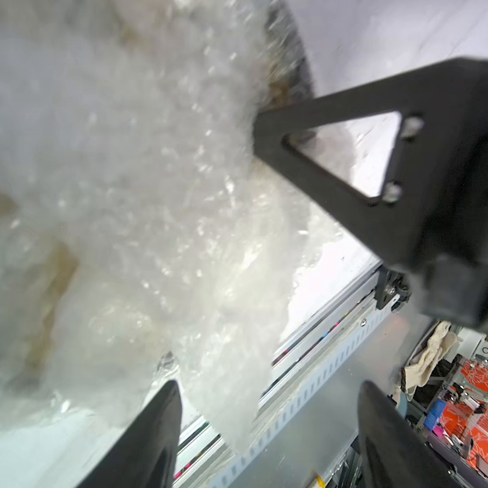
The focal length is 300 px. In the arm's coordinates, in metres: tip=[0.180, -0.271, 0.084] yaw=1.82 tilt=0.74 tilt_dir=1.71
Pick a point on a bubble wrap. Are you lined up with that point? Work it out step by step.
Bubble wrap: pixel (77, 81)
Going straight down, the gripper lands at: (180, 288)
Offset right in the image ≈ -0.018 m
Offset up in the image ≈ 0.083 m
Image right, in the arm's axes = (cos(yaw), sin(yaw)) = (cos(1.82), sin(1.82)) = (-0.247, 0.969)
Image up, in the arm's axes = (-sin(yaw), cos(yaw)) = (-0.969, -0.247)
Move = offset right × image right + offset up × image up = -0.018 × (-0.247, 0.969) + 0.083 × (-0.969, -0.247) = (-0.076, -0.038) m
Target = tip + move = (0.180, -0.271) + (-0.076, -0.038) = (0.104, -0.309) m
Distance to move = √((-0.076)² + (-0.038)²) = 0.085 m
Lined up (within 0.02 m)? 0.085 ≥ 0.02, so no
